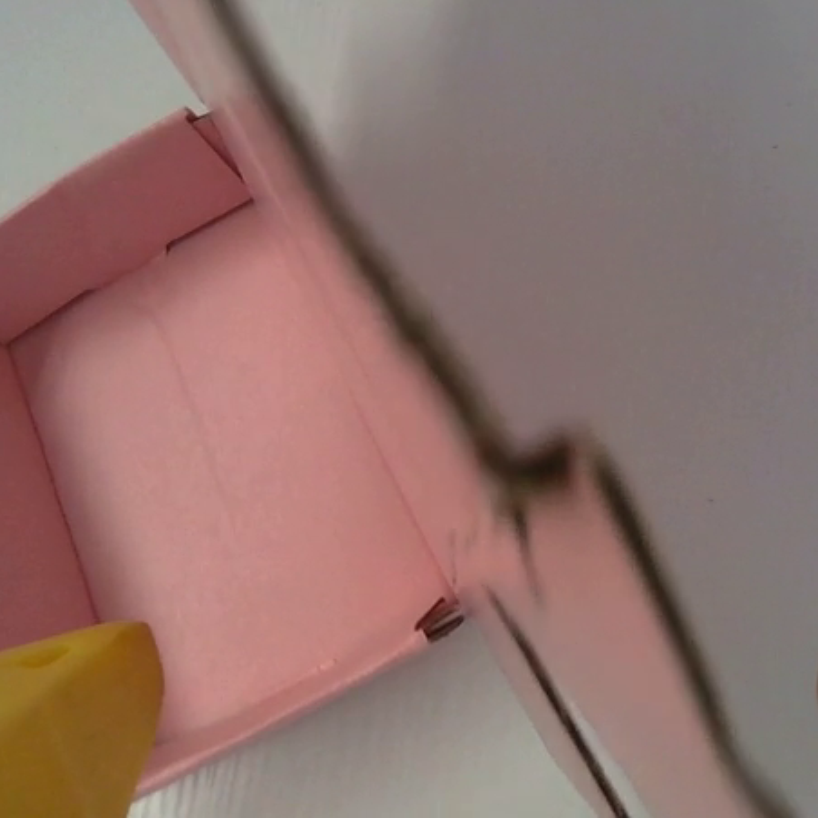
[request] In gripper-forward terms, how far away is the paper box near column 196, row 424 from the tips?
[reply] 12.0 cm
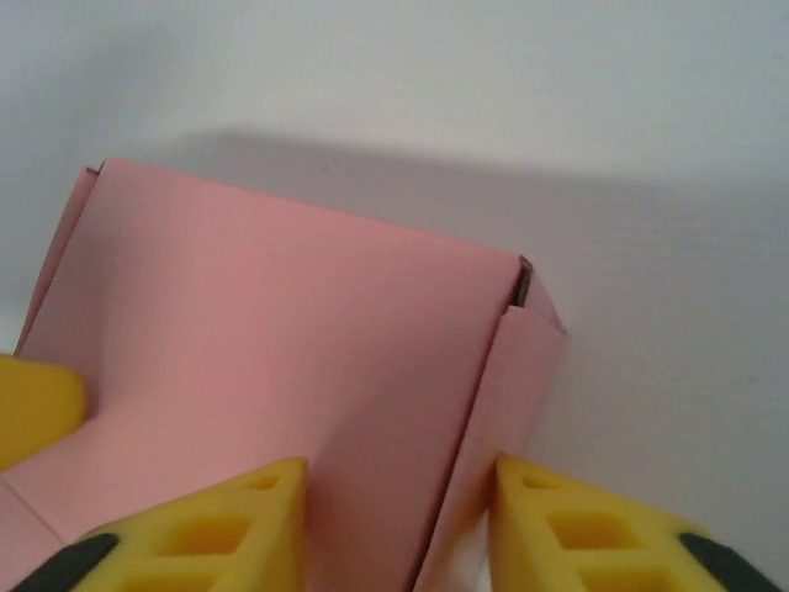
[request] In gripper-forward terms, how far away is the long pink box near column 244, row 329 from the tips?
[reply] 2.2 cm
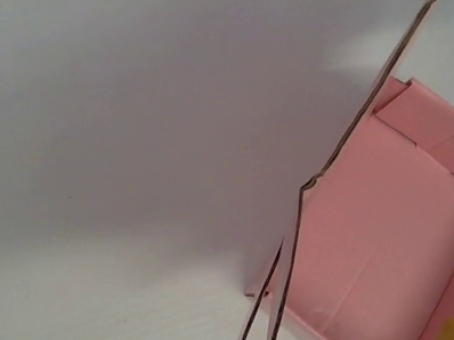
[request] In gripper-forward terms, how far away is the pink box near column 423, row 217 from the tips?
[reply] 17.7 cm
